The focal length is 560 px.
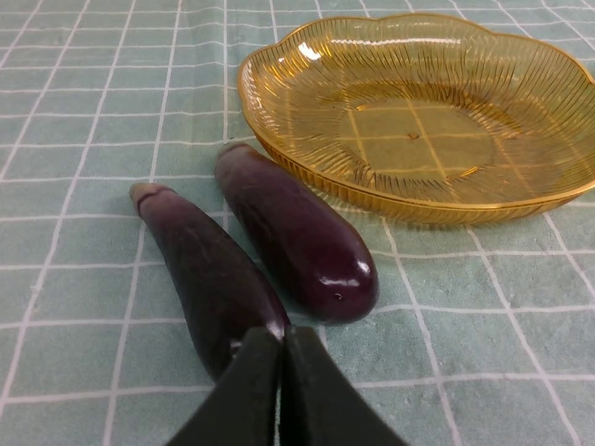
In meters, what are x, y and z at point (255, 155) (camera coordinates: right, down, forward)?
(-0.024, -0.039, 0.322)

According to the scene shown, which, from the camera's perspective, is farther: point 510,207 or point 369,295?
point 510,207

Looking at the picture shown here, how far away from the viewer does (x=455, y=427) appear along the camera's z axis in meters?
0.234

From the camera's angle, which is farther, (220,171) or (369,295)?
(220,171)

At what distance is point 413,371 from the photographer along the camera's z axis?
0.830 ft

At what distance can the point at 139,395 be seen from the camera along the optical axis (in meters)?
0.237

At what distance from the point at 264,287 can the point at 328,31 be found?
0.859 ft

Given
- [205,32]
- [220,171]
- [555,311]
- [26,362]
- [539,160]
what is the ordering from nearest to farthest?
[26,362]
[555,311]
[220,171]
[539,160]
[205,32]

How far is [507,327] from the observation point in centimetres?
27.6

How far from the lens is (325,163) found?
0.365 m

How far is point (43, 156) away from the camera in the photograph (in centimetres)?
36.0

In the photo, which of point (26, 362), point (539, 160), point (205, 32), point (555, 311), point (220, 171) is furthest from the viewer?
point (205, 32)

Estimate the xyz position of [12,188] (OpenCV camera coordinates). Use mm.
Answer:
(-174, -21, 336)

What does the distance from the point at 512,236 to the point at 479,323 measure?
0.072 metres

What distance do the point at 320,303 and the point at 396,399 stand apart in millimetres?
52

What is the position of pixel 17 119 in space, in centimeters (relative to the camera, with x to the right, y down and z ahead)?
(-19.9, -7.3, 39.2)

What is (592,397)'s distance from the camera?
25.0 cm

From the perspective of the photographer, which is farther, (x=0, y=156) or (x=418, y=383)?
(x=0, y=156)

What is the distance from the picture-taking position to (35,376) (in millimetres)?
241

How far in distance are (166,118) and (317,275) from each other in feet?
0.690

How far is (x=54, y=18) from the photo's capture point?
0.523 m

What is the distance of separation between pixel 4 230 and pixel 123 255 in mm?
73

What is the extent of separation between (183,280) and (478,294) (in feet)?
0.493
